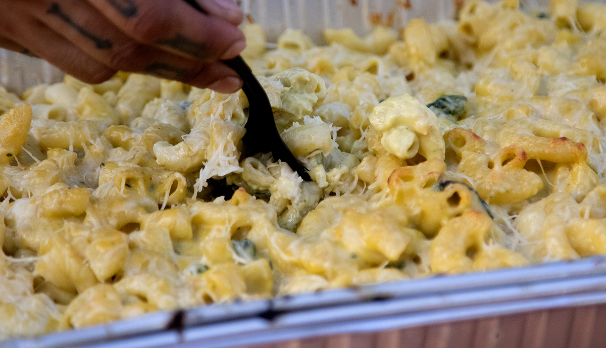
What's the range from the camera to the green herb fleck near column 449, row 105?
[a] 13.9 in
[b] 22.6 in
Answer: [a]
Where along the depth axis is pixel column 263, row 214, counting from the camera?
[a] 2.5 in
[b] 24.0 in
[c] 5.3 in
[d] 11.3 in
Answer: [d]
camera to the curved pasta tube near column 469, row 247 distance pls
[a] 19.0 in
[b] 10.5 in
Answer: [b]
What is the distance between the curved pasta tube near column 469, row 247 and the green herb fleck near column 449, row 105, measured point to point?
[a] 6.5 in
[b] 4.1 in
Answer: [b]
